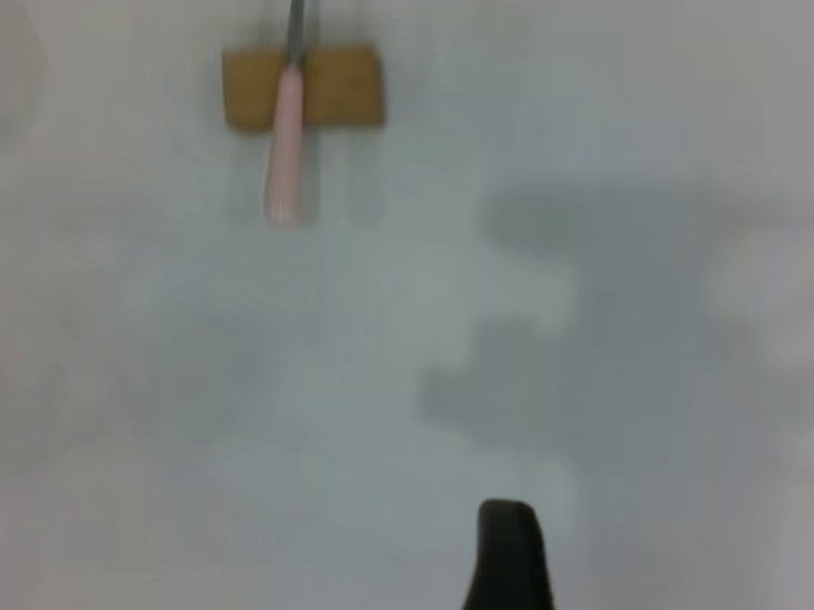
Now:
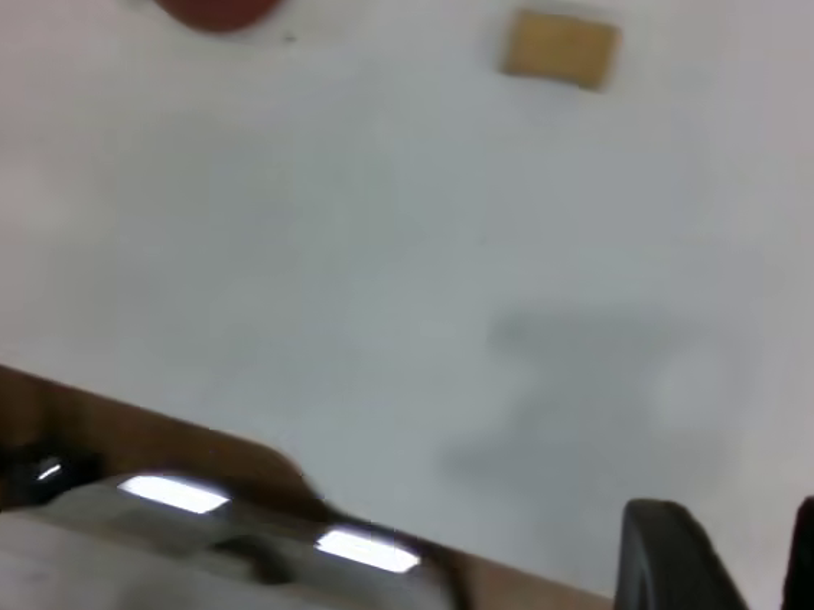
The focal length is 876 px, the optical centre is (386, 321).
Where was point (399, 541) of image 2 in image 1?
out of view
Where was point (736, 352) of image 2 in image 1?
[658, 415]
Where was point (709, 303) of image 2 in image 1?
[605, 359]
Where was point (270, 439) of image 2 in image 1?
out of view
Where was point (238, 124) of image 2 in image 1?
out of view
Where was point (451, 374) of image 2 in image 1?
[292, 536]
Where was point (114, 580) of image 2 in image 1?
out of view
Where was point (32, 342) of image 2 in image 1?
out of view
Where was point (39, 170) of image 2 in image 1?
out of view
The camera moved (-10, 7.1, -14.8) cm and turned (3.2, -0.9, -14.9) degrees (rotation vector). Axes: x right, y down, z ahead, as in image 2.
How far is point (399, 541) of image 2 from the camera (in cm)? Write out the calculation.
Match in image 1: out of view, so can't triangulate
Depth by eye: about 53.3 cm
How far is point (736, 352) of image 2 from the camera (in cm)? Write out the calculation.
Match in image 1: (658, 415)
Lens distortion: small
Corrected for the turn = (658, 415) rotated by (-3.2, 0.9, 14.9) degrees = (636, 535)
Parallax in y = 535 - 352 = 183 px
Pixels from centre = 535 - 321 = 214 px
Depth = (focal length * move down - pixels from centre * move ahead) / parallax = (876 * 7.1 - 214 * (-14.8)) / 183 = (6219.6 - (-3167.2)) / 183 = 9386.8 / 183 = 51.3 cm
